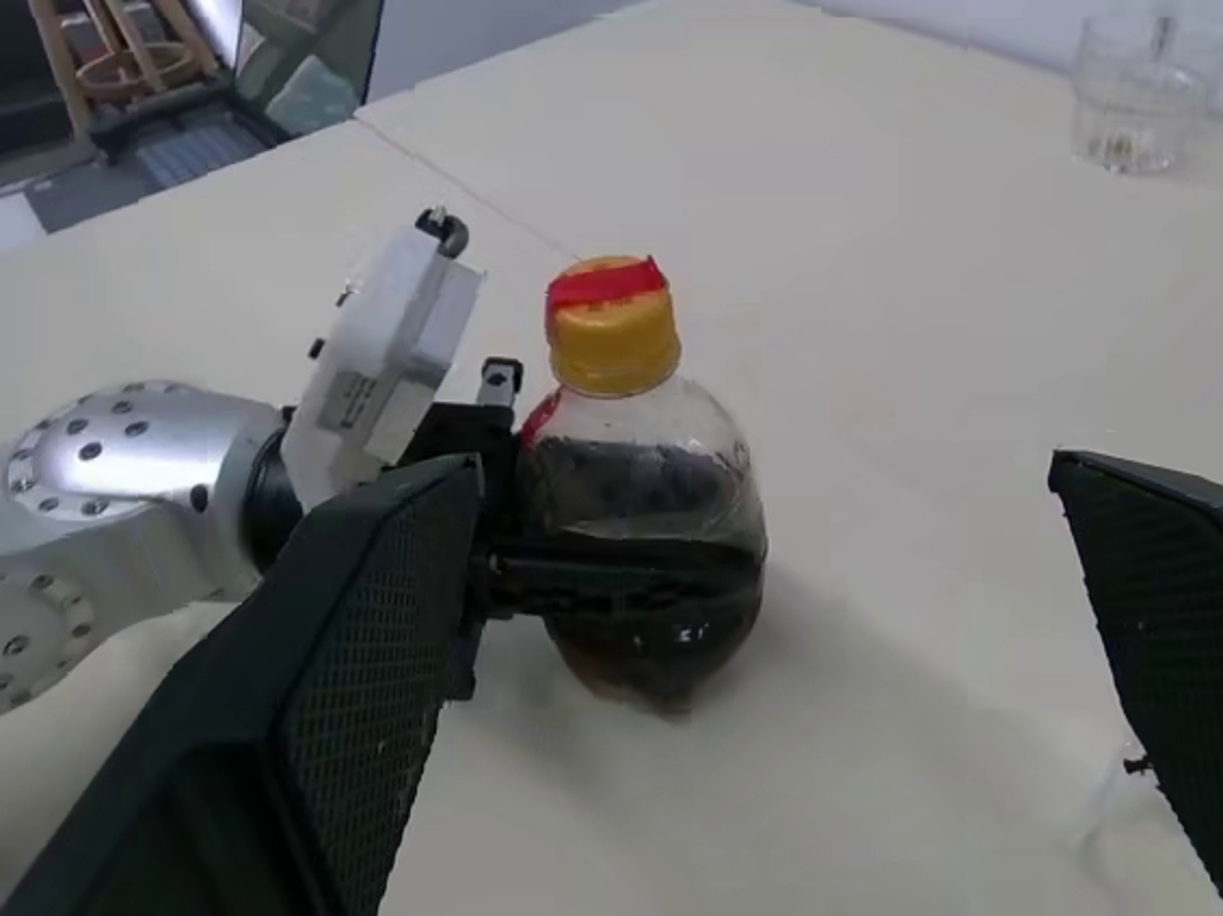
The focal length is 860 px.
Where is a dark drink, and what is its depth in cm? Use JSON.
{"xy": [662, 651], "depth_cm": 23.9}
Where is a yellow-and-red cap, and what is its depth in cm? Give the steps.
Pixel: (612, 325)
Edges: (601, 257), (621, 396)
Apparent size = √((621 - 601)² + (396 - 257)²) = 140 px
Actual size ≈ 3.4 cm
Distance from the camera = focal length · actual size / apparent size = 860 · 3.4 / 140 = 20.9 cm
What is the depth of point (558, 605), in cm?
22.8
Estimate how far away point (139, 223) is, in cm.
57.2
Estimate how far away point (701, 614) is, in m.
0.240
